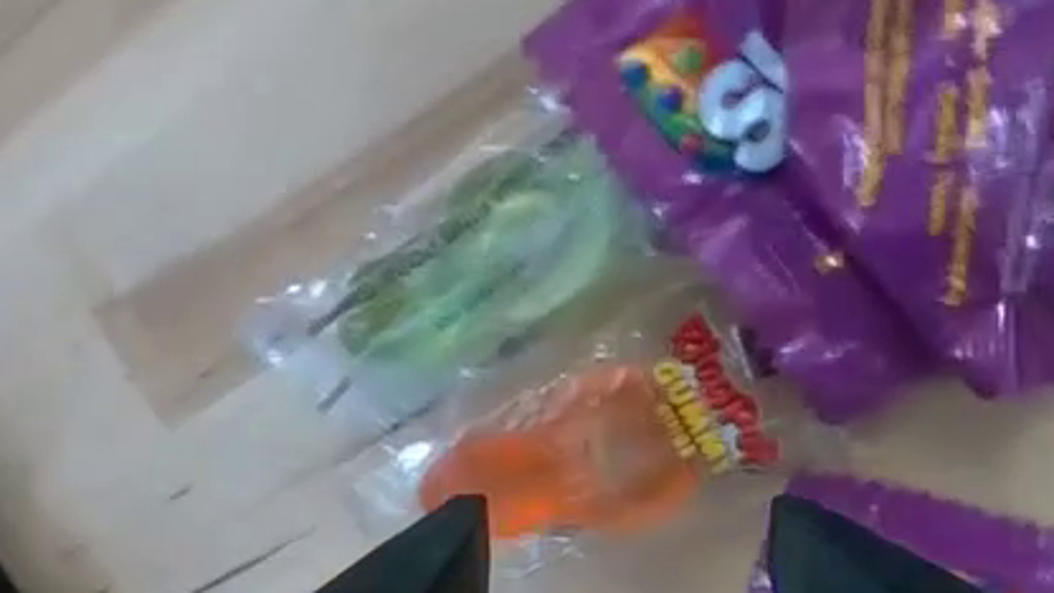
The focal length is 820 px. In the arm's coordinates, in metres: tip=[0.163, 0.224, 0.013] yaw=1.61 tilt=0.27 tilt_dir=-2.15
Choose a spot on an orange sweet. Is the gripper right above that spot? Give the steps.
Orange sweet: at (586, 452)
Going straight down, the gripper lands at: (654, 502)
Gap right in the picture ≈ -0.010 m
Gap up in the picture ≈ 0.007 m
Picture right, in the arm's axes = (cos(yaw), sin(yaw)) = (cos(1.61), sin(1.61)) = (-0.039, 0.999)
Picture up, in the arm's axes = (-sin(yaw), cos(yaw)) = (-0.999, -0.039)
Move = gap right × picture right + gap up × picture up = -0.010 × (-0.039, 0.999) + 0.007 × (-0.999, -0.039) = (-0.007, -0.010) m
New position = tip + move = (0.163, 0.224) + (-0.007, -0.010) = (0.156, 0.214) m
Length of the move = √((-0.007)² + (-0.010)²) = 0.012 m
Lined up (within 0.02 m)? 0.012 < 0.02, so yes
